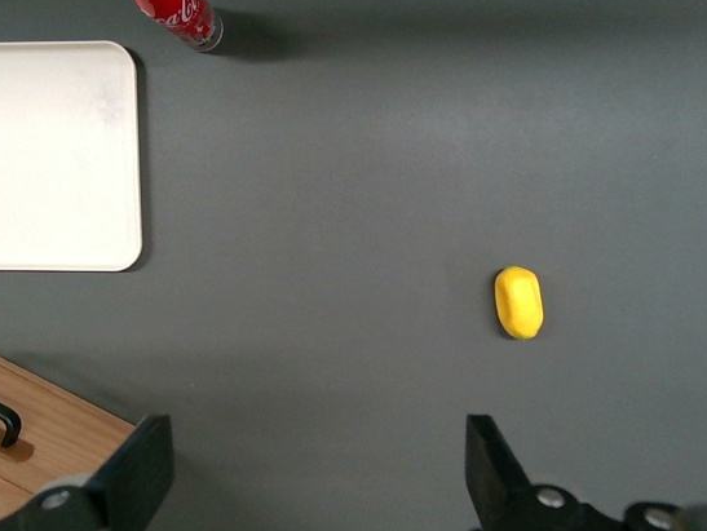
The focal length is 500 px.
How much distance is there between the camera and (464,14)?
1.801ft

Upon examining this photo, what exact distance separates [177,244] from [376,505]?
40.2cm

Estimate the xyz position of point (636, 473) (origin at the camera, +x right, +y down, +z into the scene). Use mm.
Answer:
(342, 252, 608)

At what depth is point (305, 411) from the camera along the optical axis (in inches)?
23.95

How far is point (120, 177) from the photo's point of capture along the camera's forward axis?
1.912 ft

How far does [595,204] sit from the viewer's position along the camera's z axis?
0.57 metres

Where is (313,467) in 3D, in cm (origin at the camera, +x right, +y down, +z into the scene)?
(-5.0, 24.9, 61.7)

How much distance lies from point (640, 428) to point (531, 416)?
0.13 m

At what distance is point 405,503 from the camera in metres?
0.62

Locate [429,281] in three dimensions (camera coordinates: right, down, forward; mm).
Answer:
(89, 18, 586)

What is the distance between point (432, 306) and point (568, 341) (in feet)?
0.54

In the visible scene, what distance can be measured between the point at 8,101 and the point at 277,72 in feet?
1.06

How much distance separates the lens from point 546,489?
0.317 feet

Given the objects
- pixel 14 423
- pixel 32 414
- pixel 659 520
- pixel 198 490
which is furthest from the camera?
pixel 198 490

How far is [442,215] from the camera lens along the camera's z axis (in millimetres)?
577

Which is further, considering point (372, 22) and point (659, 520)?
point (372, 22)

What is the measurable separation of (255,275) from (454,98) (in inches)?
12.11

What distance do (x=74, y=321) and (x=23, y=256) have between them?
10.0cm

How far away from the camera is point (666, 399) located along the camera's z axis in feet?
1.96

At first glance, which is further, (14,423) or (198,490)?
(198,490)

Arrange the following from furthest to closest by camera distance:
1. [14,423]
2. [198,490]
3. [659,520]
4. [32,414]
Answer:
1. [198,490]
2. [32,414]
3. [14,423]
4. [659,520]

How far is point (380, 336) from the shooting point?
0.59 meters
